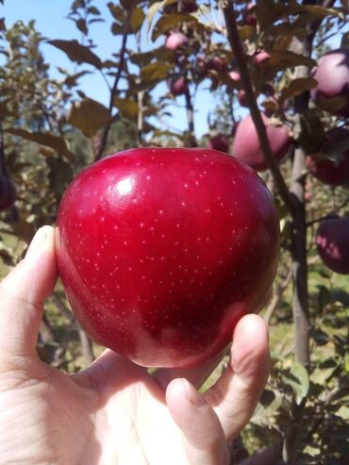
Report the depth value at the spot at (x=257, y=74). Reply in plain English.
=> From the viewpoint of this photo, the spot at (x=257, y=74) is 825 mm away.
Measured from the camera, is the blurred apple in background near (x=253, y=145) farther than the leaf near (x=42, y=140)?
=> yep
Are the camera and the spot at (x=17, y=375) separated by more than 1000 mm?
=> nope
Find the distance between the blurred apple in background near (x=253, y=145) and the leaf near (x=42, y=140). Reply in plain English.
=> The distance of the blurred apple in background near (x=253, y=145) from the leaf near (x=42, y=140) is about 294 mm.
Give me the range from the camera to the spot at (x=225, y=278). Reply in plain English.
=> Along the camera's viewing axis, the spot at (x=225, y=278) is 620 mm out.
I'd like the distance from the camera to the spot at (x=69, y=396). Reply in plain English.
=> The distance between the camera and the spot at (x=69, y=396) comes out to 699 mm.
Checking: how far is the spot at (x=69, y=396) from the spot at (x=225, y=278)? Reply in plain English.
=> The distance of the spot at (x=69, y=396) from the spot at (x=225, y=278) is about 196 mm.
